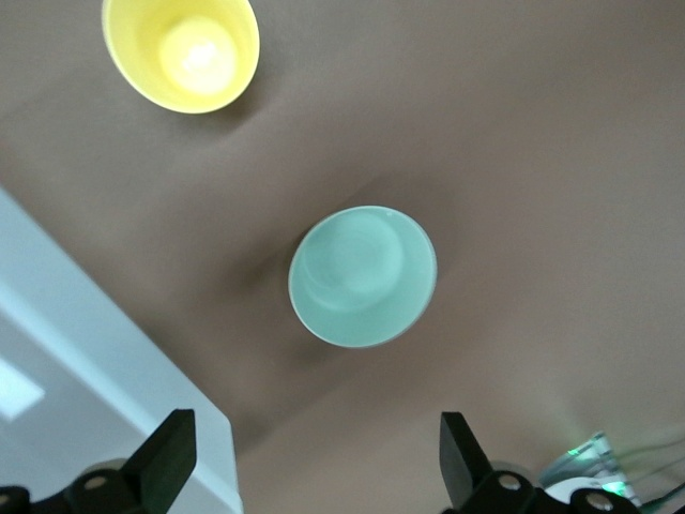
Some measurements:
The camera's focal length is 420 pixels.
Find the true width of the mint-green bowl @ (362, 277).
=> 12.3cm
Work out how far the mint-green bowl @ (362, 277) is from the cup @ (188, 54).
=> 21.7cm
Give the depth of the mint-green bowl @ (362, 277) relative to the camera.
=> 36.9cm
